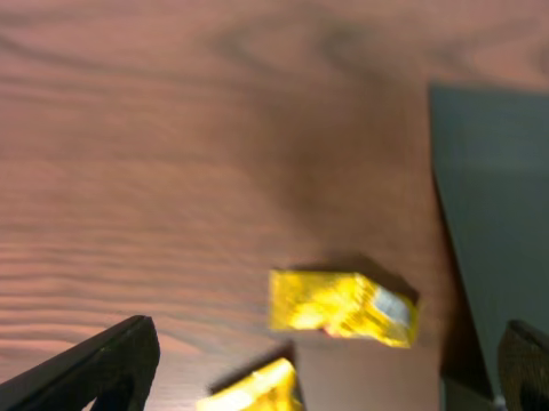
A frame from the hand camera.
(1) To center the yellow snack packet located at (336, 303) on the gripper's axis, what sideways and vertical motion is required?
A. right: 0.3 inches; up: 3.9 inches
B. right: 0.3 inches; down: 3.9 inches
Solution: B. right: 0.3 inches; down: 3.9 inches
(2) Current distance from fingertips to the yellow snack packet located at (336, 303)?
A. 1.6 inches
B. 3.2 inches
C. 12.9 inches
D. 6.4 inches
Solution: D. 6.4 inches
